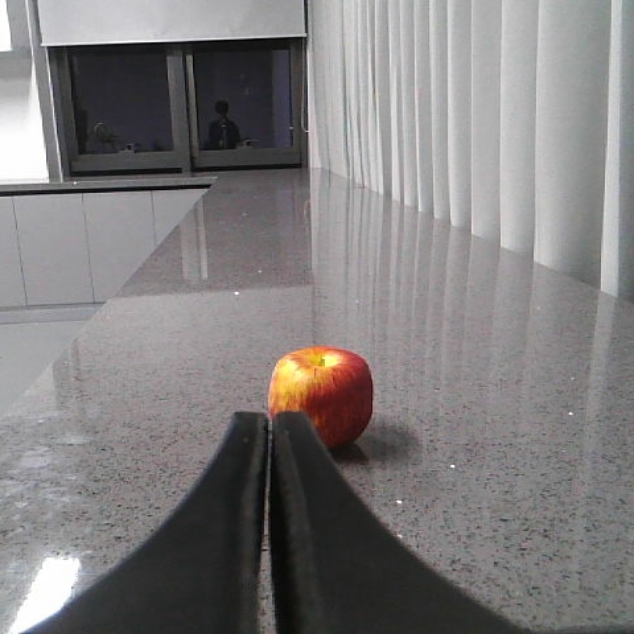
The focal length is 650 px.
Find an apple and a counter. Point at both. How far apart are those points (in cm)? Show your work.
Apple: pixel (322, 392), depth ≈ 41.6 cm
Counter: pixel (511, 462), depth ≈ 42.1 cm
Gap in the image plane ≈ 13.0 cm
Depth gap = 42.1 − 41.6 = 0.5 cm
Total distance = √(gap in the image plane² + depth gap²) = √(13.0² + 0.5²) = 13.0 cm
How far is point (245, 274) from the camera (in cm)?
105.0
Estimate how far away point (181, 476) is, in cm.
42.2
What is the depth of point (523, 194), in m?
1.101
